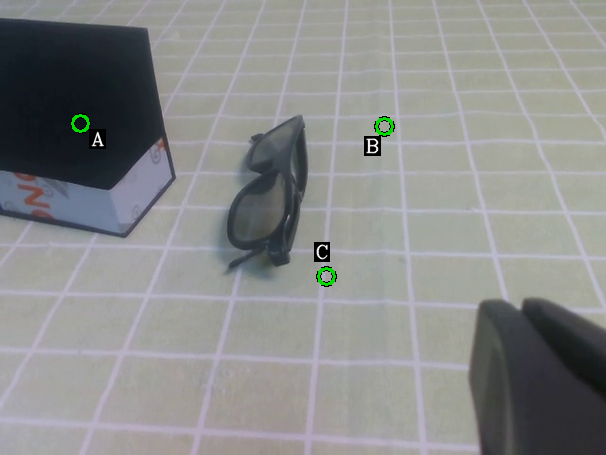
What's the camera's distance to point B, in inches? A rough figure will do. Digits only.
18

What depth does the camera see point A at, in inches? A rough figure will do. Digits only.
15

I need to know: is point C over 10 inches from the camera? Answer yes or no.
yes

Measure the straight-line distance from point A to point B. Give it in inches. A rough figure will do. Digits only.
9

